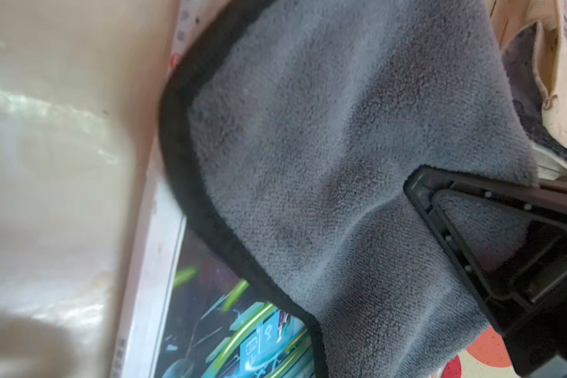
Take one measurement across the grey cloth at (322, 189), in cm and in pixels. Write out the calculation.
Real span ≈ 12.7 cm
Opposite edges: (223, 256), (503, 70)
Span in pixels = sqrt((503 - 223)^2 + (256 - 70)^2) = 336 px
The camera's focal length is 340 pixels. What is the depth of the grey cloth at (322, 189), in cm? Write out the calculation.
Distance from the camera = focal length * real span / span in pixels = 340 * 12.7 / 336 = 12.9 cm
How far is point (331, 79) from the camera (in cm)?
11.4
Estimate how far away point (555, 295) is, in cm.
13.8
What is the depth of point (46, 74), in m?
0.07
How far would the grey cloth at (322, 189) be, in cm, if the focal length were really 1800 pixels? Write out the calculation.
Distance from the camera = focal length * real span / span in pixels = 1800 * 12.7 / 336 = 68.0 cm
